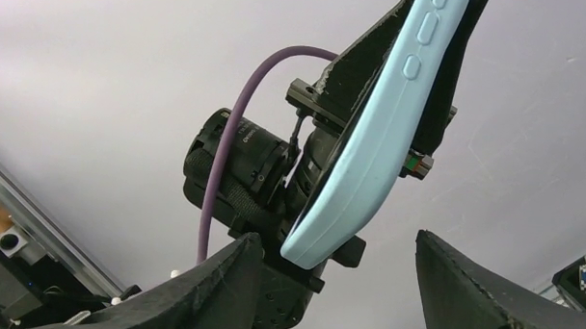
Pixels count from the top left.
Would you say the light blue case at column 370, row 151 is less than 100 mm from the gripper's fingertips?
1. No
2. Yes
2
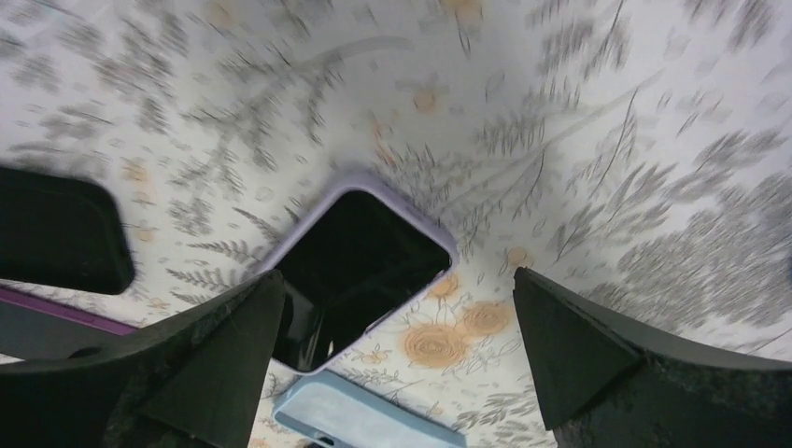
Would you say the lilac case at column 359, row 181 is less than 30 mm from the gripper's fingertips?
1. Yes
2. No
2
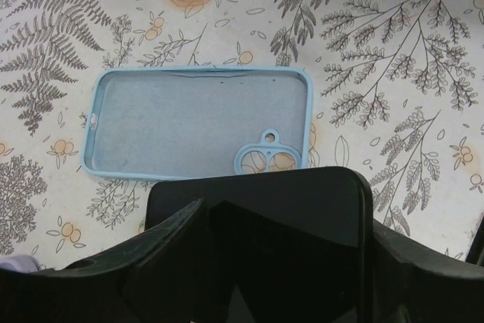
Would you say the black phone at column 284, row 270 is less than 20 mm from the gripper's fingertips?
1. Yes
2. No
2
